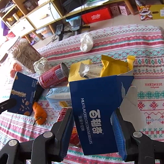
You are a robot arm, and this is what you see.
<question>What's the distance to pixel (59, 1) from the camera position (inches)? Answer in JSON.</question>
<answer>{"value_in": 37.8}</answer>
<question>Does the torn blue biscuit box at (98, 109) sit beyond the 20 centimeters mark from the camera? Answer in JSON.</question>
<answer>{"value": false}</answer>
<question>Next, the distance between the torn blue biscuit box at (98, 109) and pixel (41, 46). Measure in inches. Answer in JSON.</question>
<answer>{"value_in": 57.9}</answer>
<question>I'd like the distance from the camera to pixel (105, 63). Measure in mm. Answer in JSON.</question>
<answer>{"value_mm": 263}</answer>
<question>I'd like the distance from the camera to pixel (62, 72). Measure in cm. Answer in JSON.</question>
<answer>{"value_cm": 33.1}</answer>
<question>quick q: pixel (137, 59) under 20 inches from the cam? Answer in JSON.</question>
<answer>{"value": true}</answer>
